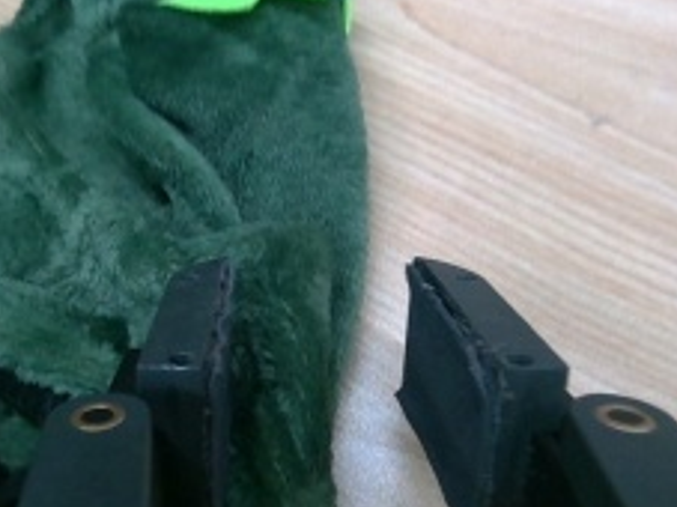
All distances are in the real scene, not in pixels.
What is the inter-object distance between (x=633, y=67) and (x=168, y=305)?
12.8 centimetres

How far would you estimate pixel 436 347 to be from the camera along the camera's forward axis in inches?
3.52

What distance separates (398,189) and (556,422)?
0.258ft

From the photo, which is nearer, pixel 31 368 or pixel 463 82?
pixel 31 368

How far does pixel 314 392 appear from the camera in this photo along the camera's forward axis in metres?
0.08

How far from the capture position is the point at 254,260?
9.2cm

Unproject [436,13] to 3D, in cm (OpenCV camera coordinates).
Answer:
(2.4, -6.1, 16.9)

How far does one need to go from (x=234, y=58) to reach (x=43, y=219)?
0.05 metres

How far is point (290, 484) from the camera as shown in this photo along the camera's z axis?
77 mm

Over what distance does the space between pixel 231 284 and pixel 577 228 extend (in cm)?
8.2

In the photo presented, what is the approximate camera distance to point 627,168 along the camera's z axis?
14.5cm

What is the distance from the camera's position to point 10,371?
78 millimetres

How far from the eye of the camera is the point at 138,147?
0.13 meters

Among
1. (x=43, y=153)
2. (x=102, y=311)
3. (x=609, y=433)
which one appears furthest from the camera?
(x=43, y=153)

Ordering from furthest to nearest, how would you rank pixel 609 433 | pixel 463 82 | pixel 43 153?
pixel 463 82
pixel 43 153
pixel 609 433

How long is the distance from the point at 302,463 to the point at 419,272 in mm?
35

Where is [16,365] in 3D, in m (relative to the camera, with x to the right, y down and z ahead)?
(-0.041, 0.014, 0.078)

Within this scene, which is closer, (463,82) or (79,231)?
(79,231)

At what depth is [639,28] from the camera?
0.534ft

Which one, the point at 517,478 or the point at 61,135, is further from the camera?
the point at 61,135

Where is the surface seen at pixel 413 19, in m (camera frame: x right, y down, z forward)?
(0.018, -0.059, 0.169)

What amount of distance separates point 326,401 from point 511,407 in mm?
25

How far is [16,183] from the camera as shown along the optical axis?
0.13 metres
